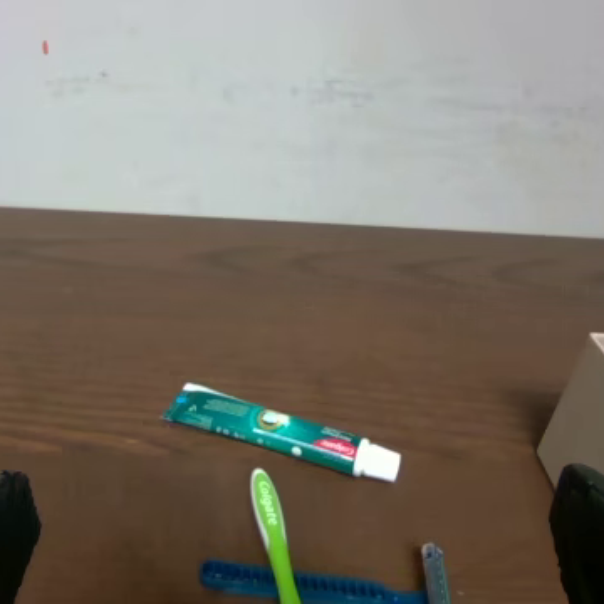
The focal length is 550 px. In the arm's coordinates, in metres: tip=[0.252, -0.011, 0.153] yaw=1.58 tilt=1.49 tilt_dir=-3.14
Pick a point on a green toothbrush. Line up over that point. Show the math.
Green toothbrush: at (275, 536)
Spot straight below the gripper: below the picture
Offset right in the picture ≈ 0.012 m
Offset up in the picture ≈ 0.100 m
Picture right, in the arm's axes = (cos(yaw), sin(yaw)) = (cos(1.58), sin(1.58)) = (-0.009, 1.000)
Picture up, in the arm's axes = (-sin(yaw), cos(yaw)) = (-1.000, -0.009)
Move = offset right × picture right + offset up × picture up = 0.012 × (-0.009, 1.000) + 0.100 × (-1.000, -0.009) = (-0.100, 0.011) m
Goal = tip + move = (0.252, -0.011) + (-0.100, 0.011) = (0.152, 0.000) m
Length of the move = √((-0.100)² + 0.011²) = 0.101 m
Lined up before moving (within 0.02 m)? 0.101 ≥ 0.02, so no
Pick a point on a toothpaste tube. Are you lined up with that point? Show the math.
Toothpaste tube: at (286, 432)
Spot straight below the gripper: below the picture
Offset right in the picture ≈ 0.018 m
Offset up in the picture ≈ 0.169 m
Picture right, in the arm's axes = (cos(yaw), sin(yaw)) = (cos(1.58), sin(1.58)) = (-0.009, 1.000)
Picture up, in the arm's axes = (-sin(yaw), cos(yaw)) = (-1.000, -0.009)
Move = offset right × picture right + offset up × picture up = 0.018 × (-0.009, 1.000) + 0.169 × (-1.000, -0.009) = (-0.169, 0.016) m
Goal = tip + move = (0.252, -0.011) + (-0.169, 0.016) = (0.083, 0.005) m
Length of the move = √((-0.169)² + 0.016²) = 0.170 m
Lined up (within 0.02 m)? 0.170 ≥ 0.02, so no
